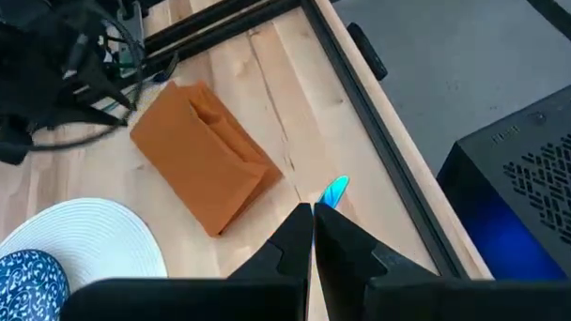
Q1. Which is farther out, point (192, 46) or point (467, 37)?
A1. point (467, 37)

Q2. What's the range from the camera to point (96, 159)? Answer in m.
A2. ~0.491 m

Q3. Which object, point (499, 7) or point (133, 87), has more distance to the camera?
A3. point (499, 7)

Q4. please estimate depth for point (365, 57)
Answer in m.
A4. ~0.485 m

